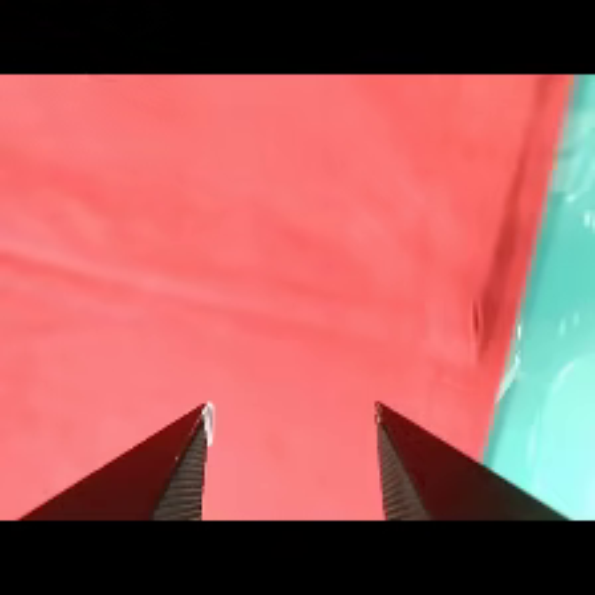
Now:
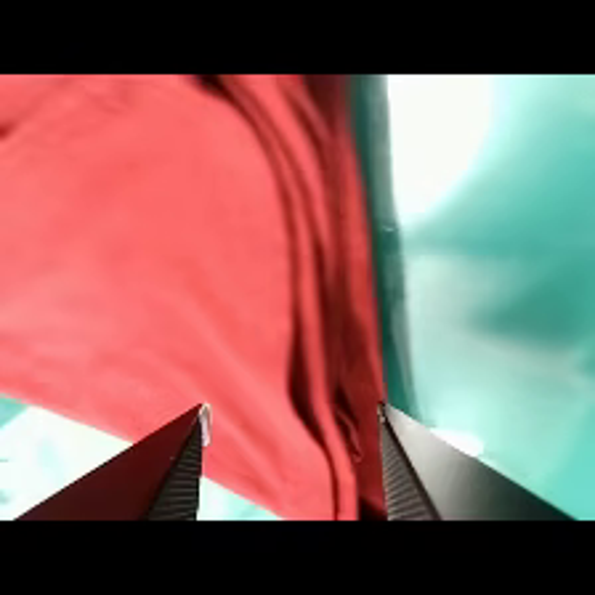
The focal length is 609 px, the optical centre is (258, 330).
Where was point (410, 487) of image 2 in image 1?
on the gripper
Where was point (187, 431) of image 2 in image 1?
on the gripper
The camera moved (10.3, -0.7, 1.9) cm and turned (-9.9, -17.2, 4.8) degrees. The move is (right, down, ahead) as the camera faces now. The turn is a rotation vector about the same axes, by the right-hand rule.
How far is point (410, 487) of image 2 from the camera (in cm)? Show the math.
Same point in image 1: it moves with the camera, so can't triangulate
Depth ≈ 14.9 cm
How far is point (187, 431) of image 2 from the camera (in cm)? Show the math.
Same point in image 1: it moves with the camera, so can't triangulate
Depth ≈ 14.2 cm
